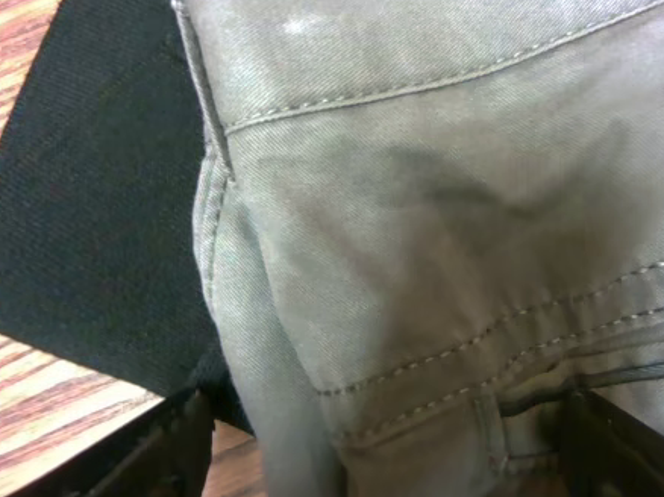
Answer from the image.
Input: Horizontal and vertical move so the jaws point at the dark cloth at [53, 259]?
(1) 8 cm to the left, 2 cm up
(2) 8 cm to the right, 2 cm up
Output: 1
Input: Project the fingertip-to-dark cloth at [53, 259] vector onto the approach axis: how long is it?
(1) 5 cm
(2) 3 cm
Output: 2
